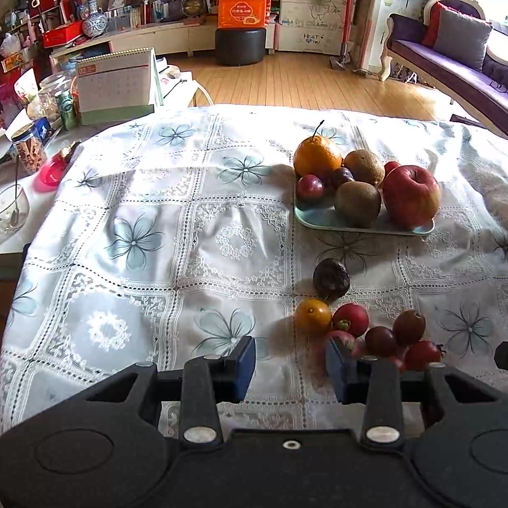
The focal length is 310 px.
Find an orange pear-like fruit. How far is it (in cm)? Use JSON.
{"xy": [317, 156], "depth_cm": 40.3}
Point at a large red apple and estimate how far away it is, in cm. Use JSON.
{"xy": [410, 195], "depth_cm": 35.2}
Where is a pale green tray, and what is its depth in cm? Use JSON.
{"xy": [323, 216], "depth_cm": 40.1}
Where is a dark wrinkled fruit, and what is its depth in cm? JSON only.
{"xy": [331, 278], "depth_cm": 34.4}
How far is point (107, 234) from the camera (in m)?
0.36
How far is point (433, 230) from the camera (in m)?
0.39
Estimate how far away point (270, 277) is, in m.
0.36
